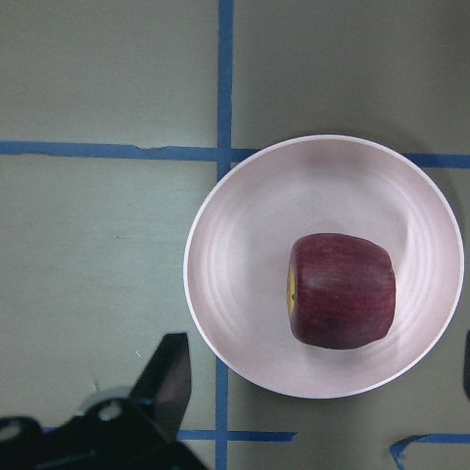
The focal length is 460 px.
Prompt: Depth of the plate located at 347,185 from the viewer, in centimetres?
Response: About 33.0 centimetres.

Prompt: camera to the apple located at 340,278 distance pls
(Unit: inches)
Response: About 10.7 inches.

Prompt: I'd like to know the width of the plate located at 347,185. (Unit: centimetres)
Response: About 19.7 centimetres.

